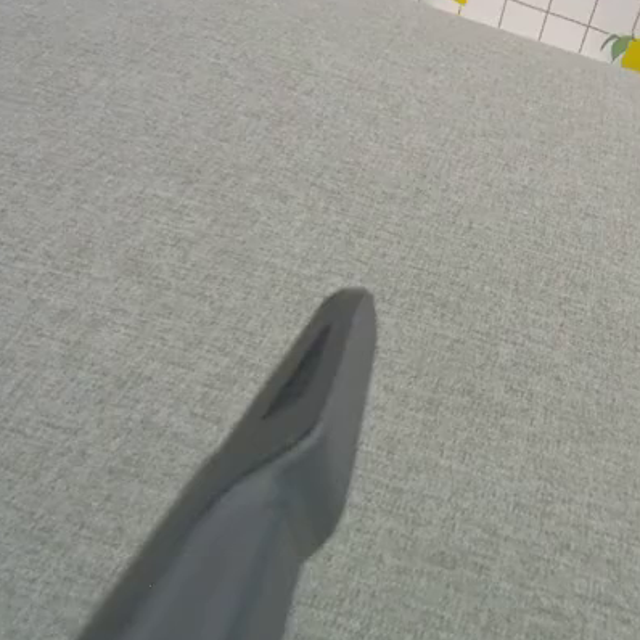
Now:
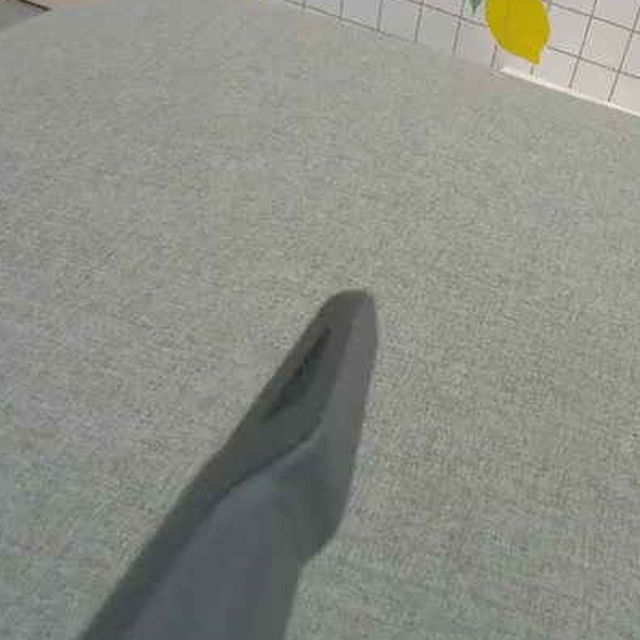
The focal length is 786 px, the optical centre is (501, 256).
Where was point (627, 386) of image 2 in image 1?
[516, 299]
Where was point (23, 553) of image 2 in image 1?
out of view
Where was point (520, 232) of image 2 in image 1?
[414, 151]
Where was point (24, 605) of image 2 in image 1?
out of view
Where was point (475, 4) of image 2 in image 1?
out of view
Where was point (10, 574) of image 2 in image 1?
out of view
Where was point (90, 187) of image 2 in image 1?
out of view
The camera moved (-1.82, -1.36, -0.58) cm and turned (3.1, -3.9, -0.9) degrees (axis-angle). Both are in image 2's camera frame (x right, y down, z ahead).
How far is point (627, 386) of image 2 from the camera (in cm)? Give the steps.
Match in image 1: (516, 299)
Lens distortion: small
Corrected for the turn = (516, 299) rotated by (-3.1, 3.9, 0.9) degrees = (569, 343)
Disparity in x = 569 - 627 = -58 px
Pixels from centre = 569 - 501 = 68 px
Depth = (focal length × move right - pixels from centre × move ahead) / disparity = (786 × (-1.82) - 68 × (-0.58)) / (-58) = (-1430.52 - (-39.44)) / (-58) = -1391.08 / (-58) = 24.0 cm
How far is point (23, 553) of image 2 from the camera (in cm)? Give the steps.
Match in image 1: out of view, so can't triangulate
Depth by eye ≈ 16.6 cm
